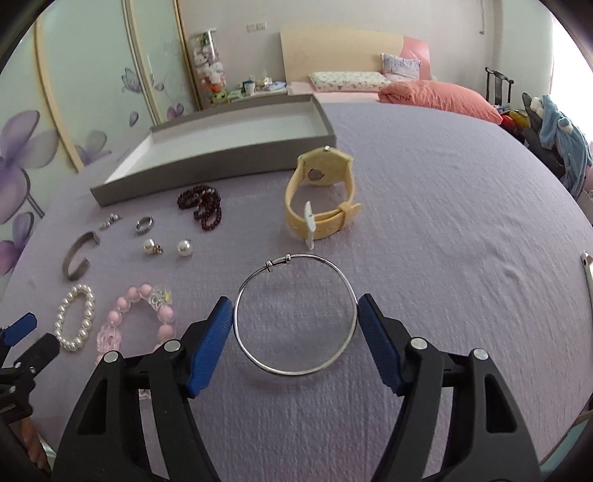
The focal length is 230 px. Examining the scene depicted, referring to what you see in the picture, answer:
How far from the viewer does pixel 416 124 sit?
1.009ft

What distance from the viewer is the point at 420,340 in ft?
0.223

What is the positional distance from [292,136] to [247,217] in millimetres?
156

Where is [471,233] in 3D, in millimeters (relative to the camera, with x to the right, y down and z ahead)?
(149, -6, 152)

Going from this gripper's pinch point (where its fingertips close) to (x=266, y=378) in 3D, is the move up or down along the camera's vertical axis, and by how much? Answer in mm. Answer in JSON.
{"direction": "down", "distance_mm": 36}

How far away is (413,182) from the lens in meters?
0.201

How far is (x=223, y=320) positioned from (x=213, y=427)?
65 mm

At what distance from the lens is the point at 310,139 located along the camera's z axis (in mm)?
201

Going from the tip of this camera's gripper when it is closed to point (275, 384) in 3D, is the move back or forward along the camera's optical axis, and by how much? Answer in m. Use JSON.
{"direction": "back", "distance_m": 0.027}

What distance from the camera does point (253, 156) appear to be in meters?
0.211

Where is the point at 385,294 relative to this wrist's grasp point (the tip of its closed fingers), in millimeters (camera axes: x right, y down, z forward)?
(54, -3, 1)

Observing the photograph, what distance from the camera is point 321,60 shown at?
63.35 inches

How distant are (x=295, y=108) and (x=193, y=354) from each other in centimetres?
39.0

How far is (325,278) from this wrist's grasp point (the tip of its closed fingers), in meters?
0.025

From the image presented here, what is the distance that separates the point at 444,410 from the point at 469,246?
125 millimetres

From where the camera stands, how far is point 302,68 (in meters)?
1.658

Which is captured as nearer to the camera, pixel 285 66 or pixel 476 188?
pixel 476 188

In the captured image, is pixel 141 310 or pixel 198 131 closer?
pixel 141 310

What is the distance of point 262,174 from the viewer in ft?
0.747

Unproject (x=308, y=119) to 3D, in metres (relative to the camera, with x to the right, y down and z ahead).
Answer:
(0.020, -0.189, 0.321)

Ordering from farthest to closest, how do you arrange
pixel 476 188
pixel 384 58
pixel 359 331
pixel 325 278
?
pixel 384 58 > pixel 476 188 > pixel 325 278 > pixel 359 331

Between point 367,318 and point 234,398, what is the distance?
0.081m

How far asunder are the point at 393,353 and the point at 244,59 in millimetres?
2360

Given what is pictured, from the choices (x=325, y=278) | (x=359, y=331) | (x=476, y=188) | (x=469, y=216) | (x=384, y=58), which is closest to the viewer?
(x=359, y=331)

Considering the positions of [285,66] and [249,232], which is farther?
[285,66]

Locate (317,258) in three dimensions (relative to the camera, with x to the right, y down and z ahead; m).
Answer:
(0.014, 0.012, 0.150)

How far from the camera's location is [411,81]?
103.5cm
